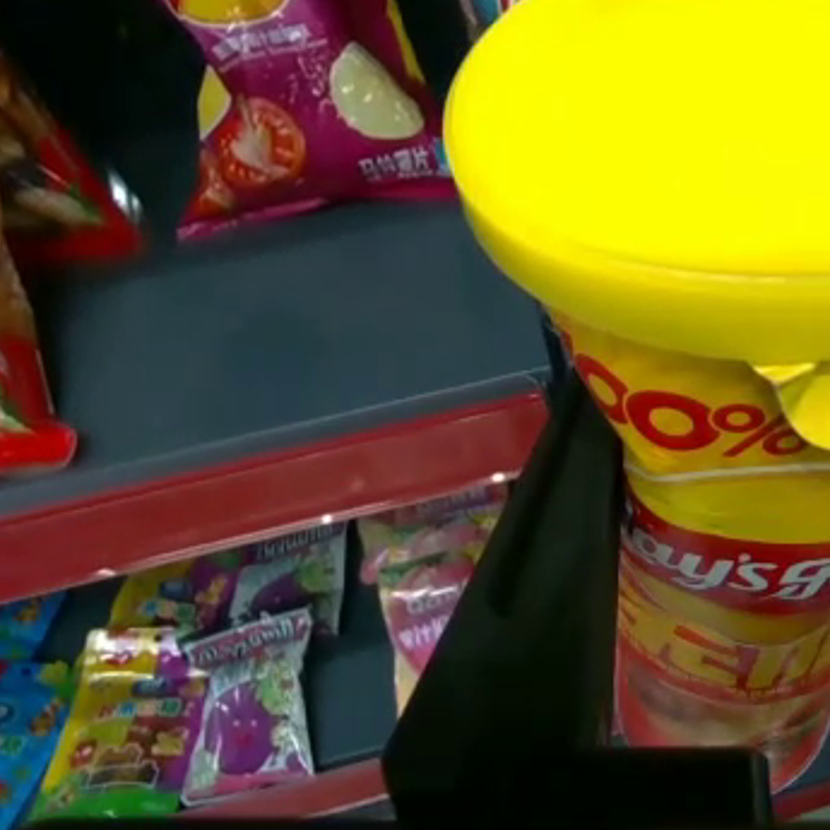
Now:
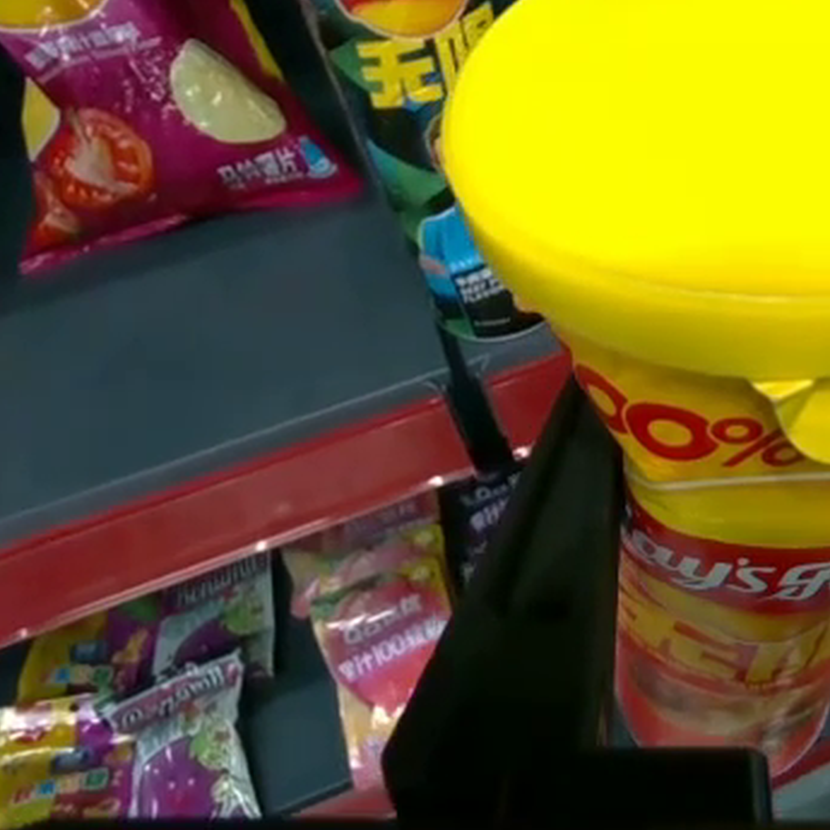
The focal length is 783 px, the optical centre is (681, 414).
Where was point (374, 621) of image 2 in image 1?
[436, 595]
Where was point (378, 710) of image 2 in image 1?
hidden
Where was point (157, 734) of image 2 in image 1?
[229, 674]
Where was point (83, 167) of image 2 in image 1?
[245, 149]
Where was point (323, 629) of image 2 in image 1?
[388, 596]
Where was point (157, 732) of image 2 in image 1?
[229, 672]
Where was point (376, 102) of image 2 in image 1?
hidden
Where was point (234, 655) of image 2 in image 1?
[305, 610]
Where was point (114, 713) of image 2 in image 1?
[192, 648]
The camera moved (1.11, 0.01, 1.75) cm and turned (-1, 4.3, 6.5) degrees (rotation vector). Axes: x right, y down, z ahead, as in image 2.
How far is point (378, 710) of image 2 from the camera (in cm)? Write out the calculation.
Match in image 1: hidden, so can't triangulate
Depth by eye: about 64.5 cm
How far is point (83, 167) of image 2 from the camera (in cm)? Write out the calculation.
Match in image 1: (245, 149)
Lens distortion: small
With the camera's turn undone = (245, 149) rotated by (1, -4.3, -6.5) degrees = (132, 178)
Parallax in x = 132 - 83 = 49 px
Pixels from centre = 132 - 681 = -549 px
Depth = (focal length * move right - pixels from centre * move ahead) / parallax = (783 * 1.11 - (-549) * 1.75) / 49 = (869.13 - (-960.75)) / 49 = 1829.88 / 49 = 37.3 cm
